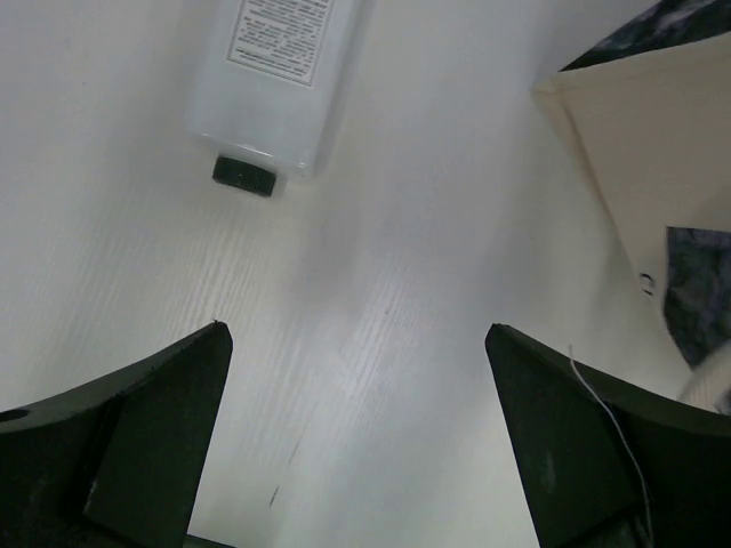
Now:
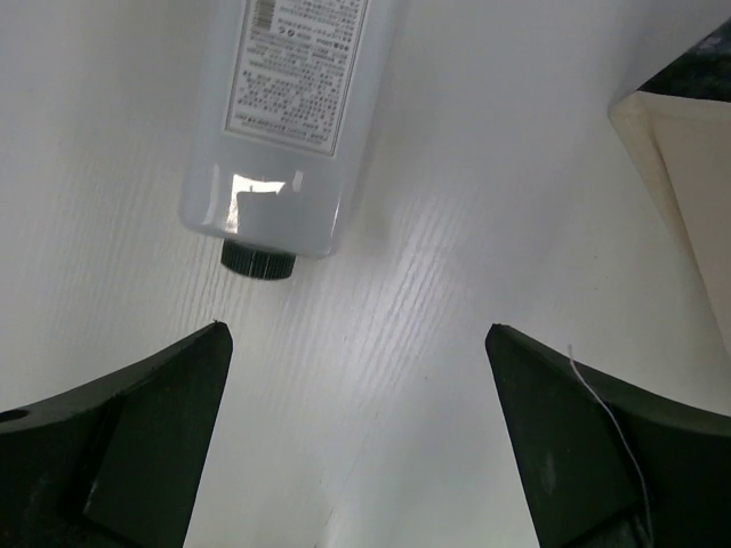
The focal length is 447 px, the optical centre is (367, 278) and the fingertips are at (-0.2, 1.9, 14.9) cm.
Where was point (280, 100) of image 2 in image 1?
[271, 40]
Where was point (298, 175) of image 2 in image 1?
[283, 98]
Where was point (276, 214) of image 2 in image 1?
[265, 124]
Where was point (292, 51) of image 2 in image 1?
[283, 6]
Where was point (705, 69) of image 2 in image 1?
[601, 59]
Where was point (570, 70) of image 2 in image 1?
[499, 58]
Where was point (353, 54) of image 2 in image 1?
[329, 11]
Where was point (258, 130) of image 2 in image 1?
[253, 62]
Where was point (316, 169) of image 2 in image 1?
[298, 95]
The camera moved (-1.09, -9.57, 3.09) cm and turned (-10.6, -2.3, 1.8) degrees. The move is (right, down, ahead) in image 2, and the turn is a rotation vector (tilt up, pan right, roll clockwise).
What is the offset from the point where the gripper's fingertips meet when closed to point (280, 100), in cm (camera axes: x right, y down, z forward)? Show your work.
Match in image 1: (271, 40)
Lens distortion: small
With the camera's turn undone = (271, 40) rotated by (10.6, 2.3, -1.8) degrees = (269, -73)
Disparity in y = -73 − 100 = -173 px
Pixels from centre = -73 − 278 = -351 px
Depth = (focal length × move down − pixels from centre × move ahead) ÷ disparity = (447 × (-9.57) − (-351) × 3.09) ÷ (-173) = (-4277.79 − (-1084.59)) ÷ (-173) = -3193.2 ÷ (-173) = 18.5 cm
Right of the camera = (x − centre x) × depth ÷ focal length = (280 − 367) × 18.5 ÷ 447 = -3.6 cm
Down from the camera = (y − centre y) × depth ÷ focal length = (100 − 278) × 18.5 ÷ 447 = -7.4 cm
From the fingertips = (right, down, depth) − fingertips = (-3.6, -7.4, 18.5) − (-0.2, 1.9, 14.9) = (-3.4, -9.3, 3.6) cm
Is that point where the fingertips would close? no
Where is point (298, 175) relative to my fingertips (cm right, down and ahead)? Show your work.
Match in image 1: (283, 98)
Lens distortion: small
With the camera's turn undone = (283, 98) rotated by (10.6, 2.3, -1.8) degrees = (287, -2)
Disparity in y = -2 − 175 = -177 px
Pixels from centre = -2 − 278 = -280 px
Depth = (focal length × move down − pixels from centre × move ahead) ÷ disparity = (447 × (-9.57) − (-280) × 3.09) ÷ (-177) = (-4277.79 − (-865.2)) ÷ (-177) = -3412.59 ÷ (-177) = 19.3 cm
Right of the camera = (x − centre x) × depth ÷ focal length = (298 − 367) × 19.3 ÷ 447 = -3.0 cm
Down from the camera = (y − centre y) × depth ÷ focal length = (175 − 278) × 19.3 ÷ 447 = -4.4 cm
From the fingertips = (right, down, depth) − fingertips = (-3.0, -4.4, 19.3) − (-0.2, 1.9, 14.9) = (-2.8, -6.3, 4.4) cm
Is that point where the fingertips would close? no
